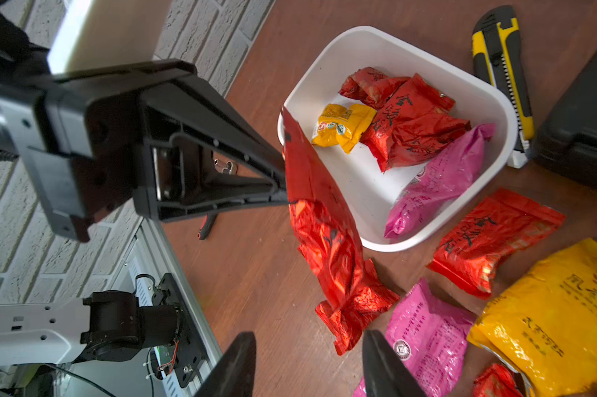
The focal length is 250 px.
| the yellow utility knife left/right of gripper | right |
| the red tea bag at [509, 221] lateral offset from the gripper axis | 0.165 m right |
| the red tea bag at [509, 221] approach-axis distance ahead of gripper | 0.118 m |
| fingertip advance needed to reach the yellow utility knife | 0.235 m |
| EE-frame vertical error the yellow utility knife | 0.123 m up |
